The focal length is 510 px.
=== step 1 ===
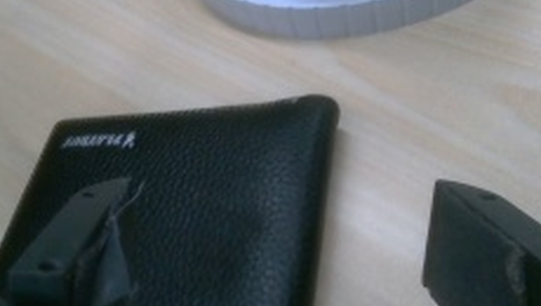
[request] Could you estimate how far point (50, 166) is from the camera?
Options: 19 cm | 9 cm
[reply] 19 cm
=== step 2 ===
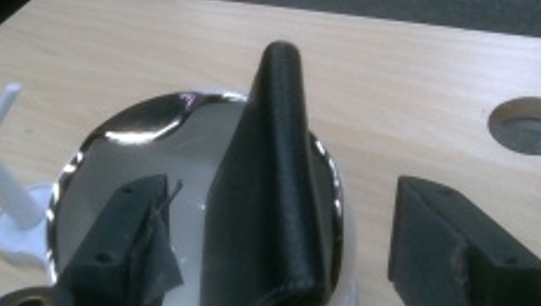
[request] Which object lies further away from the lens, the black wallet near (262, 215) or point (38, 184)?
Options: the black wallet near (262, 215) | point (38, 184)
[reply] point (38, 184)
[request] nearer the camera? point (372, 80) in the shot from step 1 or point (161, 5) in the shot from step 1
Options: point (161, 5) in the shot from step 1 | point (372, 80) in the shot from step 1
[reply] point (372, 80) in the shot from step 1
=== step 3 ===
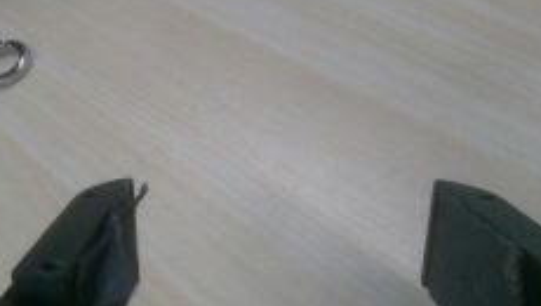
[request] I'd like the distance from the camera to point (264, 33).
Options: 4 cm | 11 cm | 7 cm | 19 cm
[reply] 19 cm
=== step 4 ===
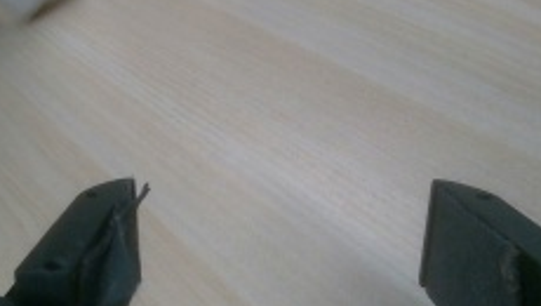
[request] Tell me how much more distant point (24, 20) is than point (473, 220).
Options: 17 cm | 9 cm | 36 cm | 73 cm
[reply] 17 cm
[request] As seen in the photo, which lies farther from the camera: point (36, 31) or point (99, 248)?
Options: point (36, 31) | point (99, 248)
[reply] point (36, 31)
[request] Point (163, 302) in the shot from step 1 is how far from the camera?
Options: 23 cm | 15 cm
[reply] 15 cm
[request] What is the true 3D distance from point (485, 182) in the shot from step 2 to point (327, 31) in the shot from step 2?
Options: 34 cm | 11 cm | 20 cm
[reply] 20 cm
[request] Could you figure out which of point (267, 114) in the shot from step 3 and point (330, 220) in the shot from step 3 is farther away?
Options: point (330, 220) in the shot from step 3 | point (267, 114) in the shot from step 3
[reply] point (267, 114) in the shot from step 3
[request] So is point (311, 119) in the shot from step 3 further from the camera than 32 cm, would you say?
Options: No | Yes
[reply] No
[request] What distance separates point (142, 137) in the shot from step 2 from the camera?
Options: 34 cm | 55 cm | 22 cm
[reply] 22 cm
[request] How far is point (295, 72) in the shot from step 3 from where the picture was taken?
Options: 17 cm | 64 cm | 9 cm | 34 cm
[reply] 17 cm
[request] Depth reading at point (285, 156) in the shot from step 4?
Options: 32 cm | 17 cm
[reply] 17 cm
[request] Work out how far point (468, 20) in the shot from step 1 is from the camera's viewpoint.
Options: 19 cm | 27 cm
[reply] 19 cm
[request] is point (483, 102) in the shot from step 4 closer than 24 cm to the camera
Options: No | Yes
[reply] Yes
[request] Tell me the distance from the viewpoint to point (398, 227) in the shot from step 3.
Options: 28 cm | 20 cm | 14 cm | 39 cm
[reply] 14 cm
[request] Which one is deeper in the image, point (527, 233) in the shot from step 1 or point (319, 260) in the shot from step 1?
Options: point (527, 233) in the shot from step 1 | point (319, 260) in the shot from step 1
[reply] point (319, 260) in the shot from step 1
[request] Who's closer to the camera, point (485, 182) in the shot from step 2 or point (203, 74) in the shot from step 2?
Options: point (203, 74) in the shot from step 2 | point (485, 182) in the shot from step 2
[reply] point (485, 182) in the shot from step 2
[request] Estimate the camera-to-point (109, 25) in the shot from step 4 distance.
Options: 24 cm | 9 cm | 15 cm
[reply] 24 cm
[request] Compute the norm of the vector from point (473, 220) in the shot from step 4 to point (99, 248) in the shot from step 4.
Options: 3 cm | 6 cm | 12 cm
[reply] 6 cm
